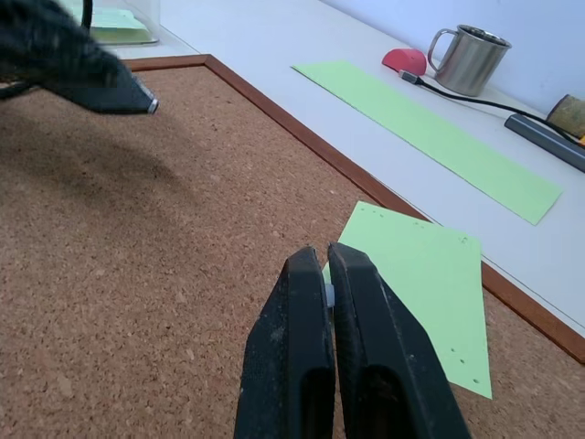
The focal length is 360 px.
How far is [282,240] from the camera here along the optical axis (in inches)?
7.49

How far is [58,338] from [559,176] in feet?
1.489

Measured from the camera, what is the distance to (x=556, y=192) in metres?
0.344

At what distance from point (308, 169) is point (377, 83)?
0.854 ft

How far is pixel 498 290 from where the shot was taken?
0.200 meters

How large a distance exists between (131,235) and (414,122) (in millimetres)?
321

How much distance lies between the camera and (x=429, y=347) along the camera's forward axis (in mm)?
64

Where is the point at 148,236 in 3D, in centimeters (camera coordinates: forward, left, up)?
(17.1, 6.6, -0.8)

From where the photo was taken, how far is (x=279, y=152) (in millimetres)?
251

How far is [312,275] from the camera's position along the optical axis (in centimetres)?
7.9

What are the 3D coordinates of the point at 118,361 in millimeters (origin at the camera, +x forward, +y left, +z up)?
(127, 60, -50)

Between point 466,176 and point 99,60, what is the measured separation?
0.298 m

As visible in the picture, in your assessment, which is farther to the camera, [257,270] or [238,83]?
[238,83]

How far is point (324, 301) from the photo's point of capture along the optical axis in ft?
0.237

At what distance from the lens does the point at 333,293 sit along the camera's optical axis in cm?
8.3

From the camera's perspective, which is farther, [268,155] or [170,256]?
[268,155]

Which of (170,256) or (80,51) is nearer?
(80,51)
